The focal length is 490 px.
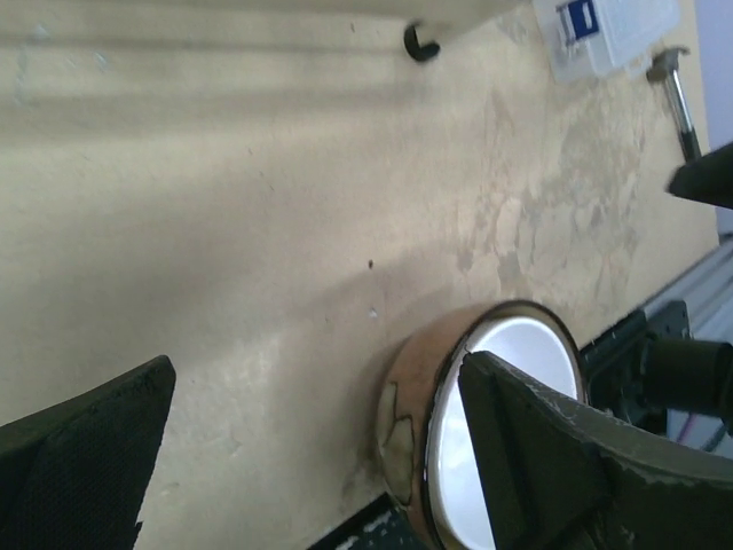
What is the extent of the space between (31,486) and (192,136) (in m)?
0.16

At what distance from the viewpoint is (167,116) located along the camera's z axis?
0.20 meters

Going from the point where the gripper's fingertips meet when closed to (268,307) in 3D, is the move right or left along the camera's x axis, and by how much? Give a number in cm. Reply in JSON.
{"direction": "left", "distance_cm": 3.3}

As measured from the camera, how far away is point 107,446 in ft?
0.34

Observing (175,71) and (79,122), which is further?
(175,71)

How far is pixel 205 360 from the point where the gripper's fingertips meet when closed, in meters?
0.08

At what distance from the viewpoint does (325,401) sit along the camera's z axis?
0.24 metres

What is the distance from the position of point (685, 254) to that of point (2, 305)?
594 mm

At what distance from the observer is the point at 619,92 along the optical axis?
0.44 m

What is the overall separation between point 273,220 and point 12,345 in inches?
4.42

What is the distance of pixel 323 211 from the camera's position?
24.4cm

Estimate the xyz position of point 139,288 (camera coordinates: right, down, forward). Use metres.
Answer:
(-0.089, 0.005, 0.190)

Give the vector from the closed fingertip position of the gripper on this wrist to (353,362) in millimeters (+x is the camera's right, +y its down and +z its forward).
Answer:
(5, 19, 107)

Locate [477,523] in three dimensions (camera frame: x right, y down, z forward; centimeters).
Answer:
(5.0, 11.2, 22.1)

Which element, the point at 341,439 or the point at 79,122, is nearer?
the point at 79,122

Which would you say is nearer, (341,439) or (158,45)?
(158,45)

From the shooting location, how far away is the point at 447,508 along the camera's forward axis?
20.5 cm

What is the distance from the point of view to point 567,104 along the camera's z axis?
1.264 ft

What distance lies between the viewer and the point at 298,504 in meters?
0.23

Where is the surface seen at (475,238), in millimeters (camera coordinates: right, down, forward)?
(69, -23, 317)

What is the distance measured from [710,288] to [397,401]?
0.51m

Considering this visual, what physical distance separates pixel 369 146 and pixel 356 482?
17.7 cm

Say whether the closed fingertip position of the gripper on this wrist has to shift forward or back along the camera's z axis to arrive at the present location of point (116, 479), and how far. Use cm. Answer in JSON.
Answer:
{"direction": "back", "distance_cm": 4.1}

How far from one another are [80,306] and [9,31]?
97mm

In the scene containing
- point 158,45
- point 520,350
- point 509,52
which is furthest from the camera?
point 509,52

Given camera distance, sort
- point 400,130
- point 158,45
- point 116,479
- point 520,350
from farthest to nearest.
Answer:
point 400,130, point 520,350, point 158,45, point 116,479

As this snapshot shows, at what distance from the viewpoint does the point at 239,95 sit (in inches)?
8.54
